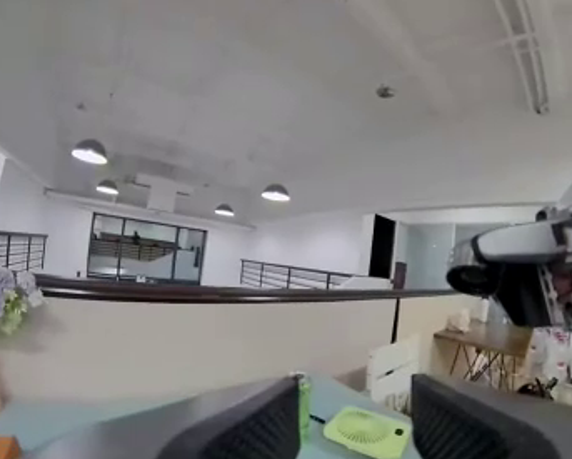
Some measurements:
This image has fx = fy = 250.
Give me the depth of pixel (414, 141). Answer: 3.522 meters
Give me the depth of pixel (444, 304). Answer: 1.424 meters
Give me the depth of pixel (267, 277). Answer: 5.581 meters
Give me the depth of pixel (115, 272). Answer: 5.494 meters
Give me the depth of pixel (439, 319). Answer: 1.368 meters
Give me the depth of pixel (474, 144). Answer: 2.806 meters
